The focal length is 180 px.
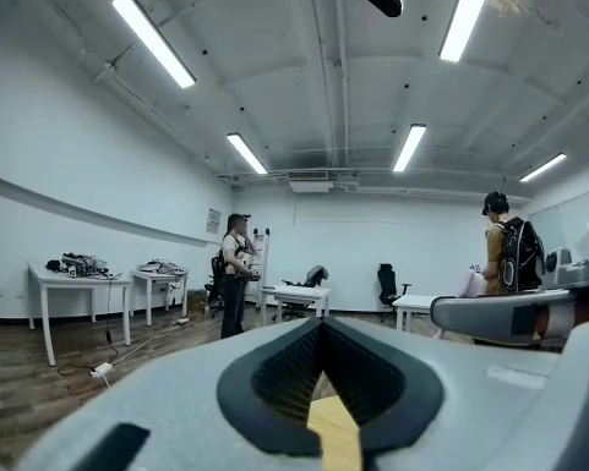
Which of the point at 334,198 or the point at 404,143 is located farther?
the point at 334,198

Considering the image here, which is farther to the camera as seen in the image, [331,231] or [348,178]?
[331,231]

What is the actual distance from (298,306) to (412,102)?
159.25 inches

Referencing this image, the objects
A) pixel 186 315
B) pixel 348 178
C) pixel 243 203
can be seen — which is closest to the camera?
pixel 186 315

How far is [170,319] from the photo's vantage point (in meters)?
2.580

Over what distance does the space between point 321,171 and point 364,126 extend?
1243 millimetres

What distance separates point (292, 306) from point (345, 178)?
9.305 ft

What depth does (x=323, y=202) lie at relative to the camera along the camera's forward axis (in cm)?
430.9

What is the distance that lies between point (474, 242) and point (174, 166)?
660.5 centimetres

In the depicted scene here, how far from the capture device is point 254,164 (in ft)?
10.511

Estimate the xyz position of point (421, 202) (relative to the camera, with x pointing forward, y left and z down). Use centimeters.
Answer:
(368.9, -296.7, -77.1)

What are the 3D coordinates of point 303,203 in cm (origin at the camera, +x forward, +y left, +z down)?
(443.7, -20.3, -77.7)

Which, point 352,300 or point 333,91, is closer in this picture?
point 333,91

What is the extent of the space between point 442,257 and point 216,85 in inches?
208.97

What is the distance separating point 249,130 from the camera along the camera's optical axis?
120.46 inches

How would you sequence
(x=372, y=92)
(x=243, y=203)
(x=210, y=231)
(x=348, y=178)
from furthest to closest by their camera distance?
(x=243, y=203), (x=210, y=231), (x=348, y=178), (x=372, y=92)

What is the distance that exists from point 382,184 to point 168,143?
4.484 m

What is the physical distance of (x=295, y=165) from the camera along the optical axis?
4221 mm

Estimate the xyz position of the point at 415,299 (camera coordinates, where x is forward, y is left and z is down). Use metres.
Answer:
(1.691, -1.290, 0.705)

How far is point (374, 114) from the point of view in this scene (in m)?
2.519

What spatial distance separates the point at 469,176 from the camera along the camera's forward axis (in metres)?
3.339

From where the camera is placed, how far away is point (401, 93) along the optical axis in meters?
2.013

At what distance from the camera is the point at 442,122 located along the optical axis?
7.604ft
